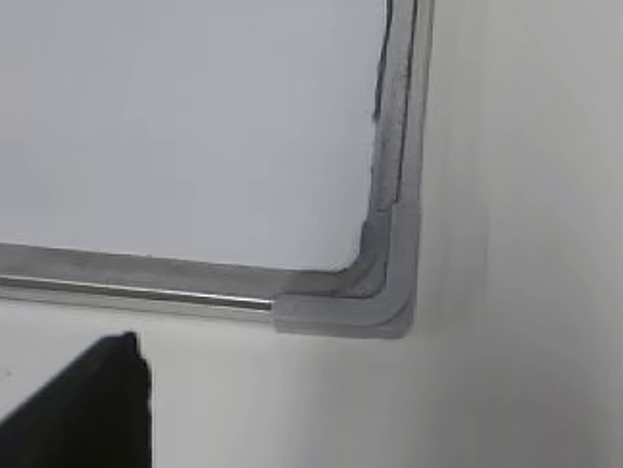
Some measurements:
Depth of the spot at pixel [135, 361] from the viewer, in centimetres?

11.6 centimetres

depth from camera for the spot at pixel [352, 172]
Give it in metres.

0.344 metres

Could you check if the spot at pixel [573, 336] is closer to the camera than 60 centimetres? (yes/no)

yes

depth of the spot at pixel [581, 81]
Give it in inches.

14.2 inches

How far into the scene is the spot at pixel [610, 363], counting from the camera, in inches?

12.6 inches

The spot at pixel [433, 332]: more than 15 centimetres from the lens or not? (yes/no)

yes

